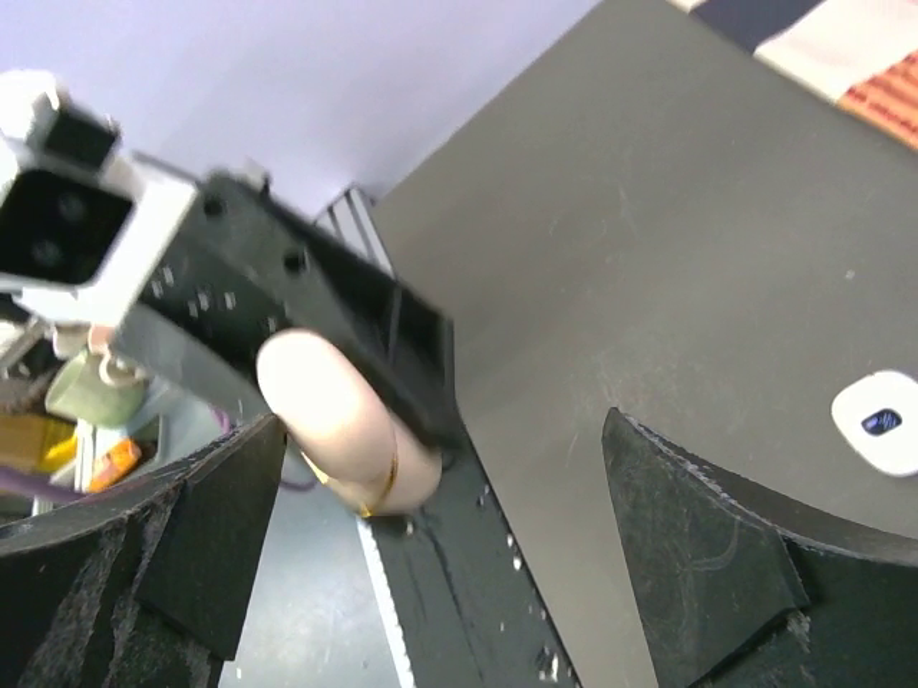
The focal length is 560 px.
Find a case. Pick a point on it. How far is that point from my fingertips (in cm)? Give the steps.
Where the fingertips would meet: at (444, 425), depth ~ 14.9 cm
Case: at (337, 414), depth ~ 14.0 cm
Forward = object depth - fingertip depth = 14.0 - 14.9 = -0.9 cm
Right of the fingertips ~ -2.6 cm
Down from the fingertips ~ -0.4 cm
Straight-line distance = sqrt(forward**2 + right**2 + down**2) = sqrt((-0.9)**2 + (-2.6)**2 + (-0.4)**2) = 2.8 cm
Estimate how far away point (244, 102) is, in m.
0.59
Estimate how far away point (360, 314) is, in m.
0.21
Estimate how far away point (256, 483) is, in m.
0.13
